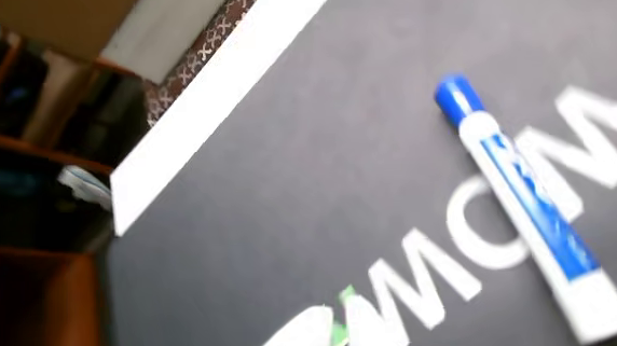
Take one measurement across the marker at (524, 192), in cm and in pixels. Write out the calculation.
Physical size ≈ 12.0 cm
Endpoints: (454, 75), (611, 337)
Size in pixels = √((611 − 454)² + (337 − 75)²) = 305 px
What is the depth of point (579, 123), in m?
0.16
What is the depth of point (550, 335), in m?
0.14
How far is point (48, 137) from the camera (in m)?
1.41
